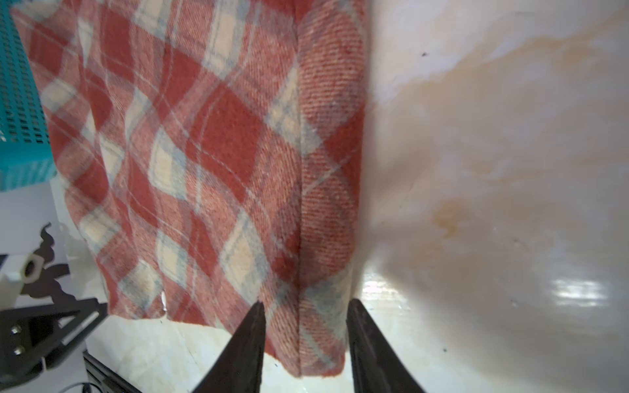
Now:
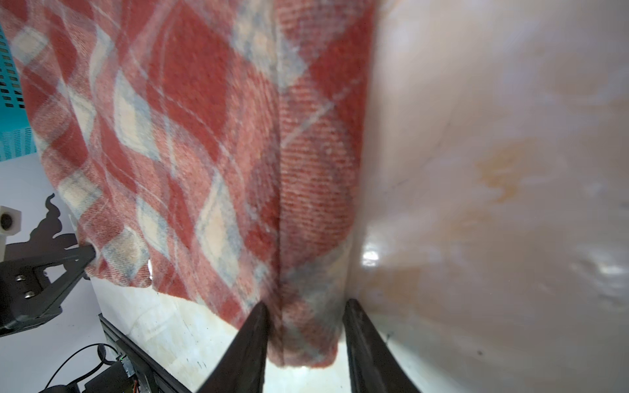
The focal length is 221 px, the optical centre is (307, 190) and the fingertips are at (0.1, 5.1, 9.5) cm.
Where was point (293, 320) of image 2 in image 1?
[308, 331]
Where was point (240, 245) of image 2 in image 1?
[267, 269]
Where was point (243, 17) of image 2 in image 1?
[276, 106]
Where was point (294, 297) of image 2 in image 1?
[310, 311]
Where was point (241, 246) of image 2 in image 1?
[268, 270]
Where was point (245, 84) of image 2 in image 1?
[274, 149]
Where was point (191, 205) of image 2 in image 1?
[215, 237]
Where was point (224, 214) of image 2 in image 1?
[252, 244]
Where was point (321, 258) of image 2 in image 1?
[332, 277]
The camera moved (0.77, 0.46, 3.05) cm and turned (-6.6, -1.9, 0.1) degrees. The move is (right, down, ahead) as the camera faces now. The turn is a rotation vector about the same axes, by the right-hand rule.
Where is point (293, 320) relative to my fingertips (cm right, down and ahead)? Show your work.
In image 1: (308, 331)
Lens distortion: small, but non-square pixels can throw off triangulation
Depth ≈ 8.9 cm
Right of the camera ≈ -0.6 cm
Down from the camera ≈ 4.9 cm
From the fingertips = (right, down, depth) − fingertips = (-0.6, 4.9, 8.9) − (0.1, 5.1, 9.5) = (-0.7, -0.2, -0.6) cm
Would the fingertips close on that exact spot? yes
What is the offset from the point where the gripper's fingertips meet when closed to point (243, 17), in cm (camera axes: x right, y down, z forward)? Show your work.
In image 1: (276, 106)
Lens distortion: small
With the camera's turn undone = (276, 106) rotated by (6.6, 1.9, -0.1) degrees = (282, 76)
Parallax in y = 76 − 17 = 59 px
Pixels from centre = 76 − 190 = -114 px
Depth = (focal length × move down − pixels from centre × move ahead) ÷ parallax = (221 × 0.46 − (-114) × 3.05) ÷ 59 = (101.66 − (-347.7)) ÷ 59 = 449.36 ÷ 59 = 7.6 cm
Right of the camera ≈ -2.2 cm
Down from the camera ≈ -5.6 cm
From the fingertips = (right, down, depth) − fingertips = (-2.2, -5.6, 7.6) − (0.1, 5.1, 9.5) = (-2.3, -10.7, -1.9) cm
Would the fingertips close on that exact spot? no
